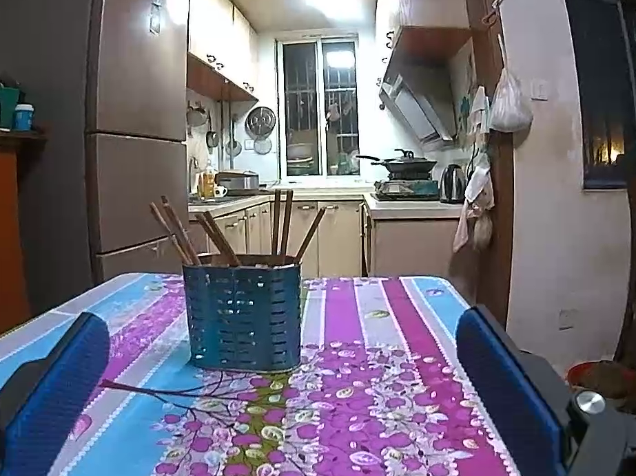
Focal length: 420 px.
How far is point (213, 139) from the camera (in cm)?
365.0
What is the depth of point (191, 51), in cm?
222.8
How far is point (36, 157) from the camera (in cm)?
116.5
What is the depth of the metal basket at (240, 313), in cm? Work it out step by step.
Actual size ≈ 14.1 cm
Opposite edges: (187, 314), (299, 314)
Apparent size = 299 − 187 = 112 px
Distance from the camera = focal length × actual size / apparent size = 420 × 14.1 / 112 = 52.9 cm
